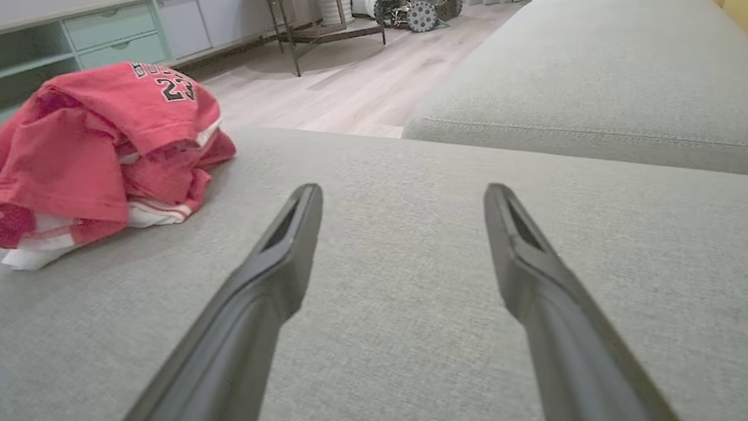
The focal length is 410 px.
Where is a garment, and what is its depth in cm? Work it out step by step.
Pixel: (93, 154)
Edge pixels: (53, 78), (105, 237)
Apparent span = sqrt((105 - 53)**2 + (237 - 78)**2) = 167 px
Real span ~ 13.6 cm
Distance from the camera = focal length * real span / apparent span = 410 * 13.6 / 167 = 33.4 cm
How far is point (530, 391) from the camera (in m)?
0.190
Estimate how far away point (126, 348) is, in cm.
25.0
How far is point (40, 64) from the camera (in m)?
1.654
